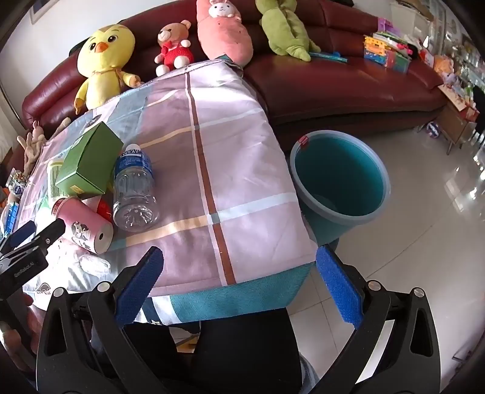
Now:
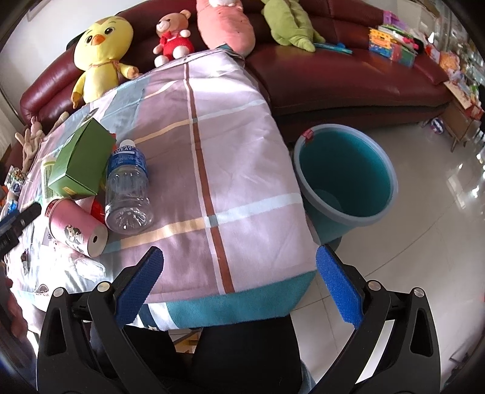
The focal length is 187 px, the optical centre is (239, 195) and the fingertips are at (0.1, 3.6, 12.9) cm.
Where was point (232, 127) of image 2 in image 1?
[232, 134]
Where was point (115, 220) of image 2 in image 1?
[123, 217]
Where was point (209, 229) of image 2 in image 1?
[211, 226]
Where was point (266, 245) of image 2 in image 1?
[265, 239]
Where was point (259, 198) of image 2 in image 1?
[258, 197]
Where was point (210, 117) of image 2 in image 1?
[211, 124]
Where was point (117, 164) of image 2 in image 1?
[125, 165]
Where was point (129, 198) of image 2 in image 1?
[137, 195]
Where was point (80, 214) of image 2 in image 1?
[87, 212]
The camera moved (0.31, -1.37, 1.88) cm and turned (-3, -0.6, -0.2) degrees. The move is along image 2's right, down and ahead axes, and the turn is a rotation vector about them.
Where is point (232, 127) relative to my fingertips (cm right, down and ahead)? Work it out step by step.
Same point in image 1: (232, 134)
Lens distortion: small
Without the rotation = (232, 134) rotated by (3, 0.6, 0.2) degrees = (234, 123)
Disparity in y = 123 - 127 = -4 px, too small to triangulate
Estimated depth ~ 29.7 cm
Right of the camera ~ -1.1 cm
Down from the camera ~ -11.3 cm
From the fingertips = (right, down, depth) - fingertips = (-1.1, -11.3, 29.7) - (0.1, 3.6, 12.9) = (-1.2, -14.9, 16.8) cm
Between the fingers? no
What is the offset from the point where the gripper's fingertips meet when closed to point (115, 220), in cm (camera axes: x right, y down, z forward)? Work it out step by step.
Same point in image 1: (123, 217)
Lens distortion: too large to triangulate
Estimated depth ~ 18.8 cm
Right of the camera ~ -15.0 cm
Down from the camera ~ 3.0 cm
From the fingertips = (right, down, depth) - fingertips = (-15.0, 3.0, 18.8) - (0.1, 3.6, 12.9) = (-15.1, -0.6, 5.9) cm
Between the fingers? no
